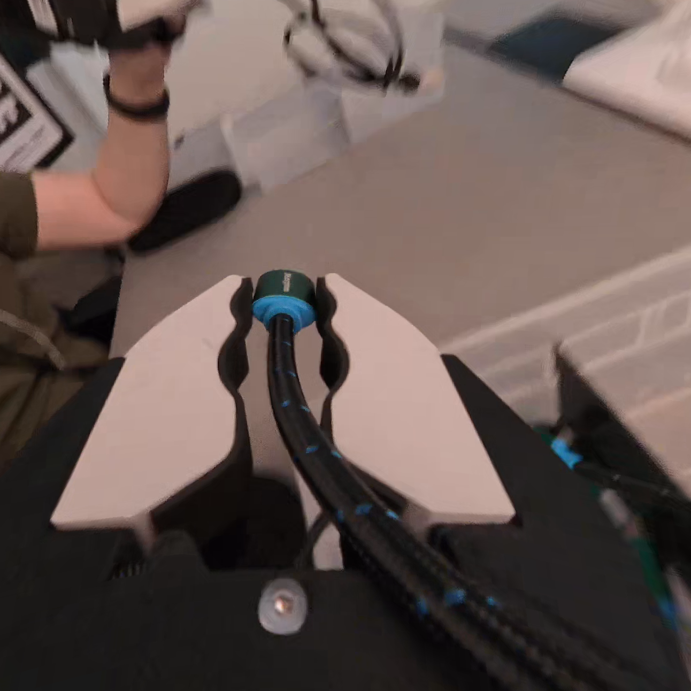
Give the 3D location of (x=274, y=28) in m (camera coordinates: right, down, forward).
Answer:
(-0.459, -1.988, 2.466)

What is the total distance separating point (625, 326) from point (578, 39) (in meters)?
0.493

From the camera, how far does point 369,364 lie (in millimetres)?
95

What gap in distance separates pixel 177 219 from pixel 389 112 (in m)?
0.314

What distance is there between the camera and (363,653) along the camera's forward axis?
50 mm

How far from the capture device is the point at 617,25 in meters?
0.518

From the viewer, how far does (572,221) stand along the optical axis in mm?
369

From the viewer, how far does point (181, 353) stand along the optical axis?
92 millimetres

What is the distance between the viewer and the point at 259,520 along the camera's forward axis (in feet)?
0.910

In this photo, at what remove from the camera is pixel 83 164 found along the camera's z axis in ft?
7.964

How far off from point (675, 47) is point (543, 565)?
58.8 cm

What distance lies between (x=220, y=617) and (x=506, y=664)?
3.1cm

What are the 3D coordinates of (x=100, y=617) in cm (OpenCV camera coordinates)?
(-2.9, 3.1, 4.9)

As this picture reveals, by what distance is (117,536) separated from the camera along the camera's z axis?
60 millimetres

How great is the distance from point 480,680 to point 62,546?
0.054 meters

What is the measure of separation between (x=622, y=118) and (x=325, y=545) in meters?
0.452

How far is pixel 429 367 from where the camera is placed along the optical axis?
0.095m

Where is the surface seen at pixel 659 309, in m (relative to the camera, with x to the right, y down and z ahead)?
(0.143, -0.019, 0.223)
